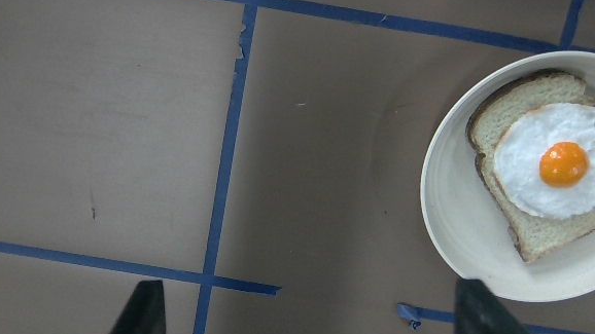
- Is the plate at column 463, row 217 within the 190 mm mark from the gripper's fingertips when measured in a straight line?
a) Yes
b) No
- b
- Which way do you shift the gripper sideways to widen the gap between it and the bread at column 538, row 236?
a) right
b) left
- b
- Would the gripper's fingertips be past the bread at column 538, row 236 after a 400 mm push forward?
a) No
b) Yes
- b
